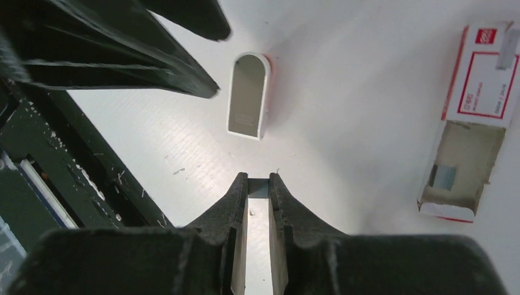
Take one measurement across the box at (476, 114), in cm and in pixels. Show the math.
Real span ≈ 13.7 cm
Opposite edges: (448, 218), (502, 22)
Apparent span = √((502 − 448)² + (218 − 22)²) = 203 px
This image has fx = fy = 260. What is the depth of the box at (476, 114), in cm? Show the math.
Depth = focal length × real span ÷ apparent span = 260 × 13.7 ÷ 203 = 17.5 cm
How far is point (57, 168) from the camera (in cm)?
27.3
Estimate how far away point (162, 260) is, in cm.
3.2
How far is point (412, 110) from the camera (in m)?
0.201
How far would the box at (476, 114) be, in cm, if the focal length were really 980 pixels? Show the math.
Depth = focal length × real span ÷ apparent span = 980 × 13.7 ÷ 203 = 66.1 cm
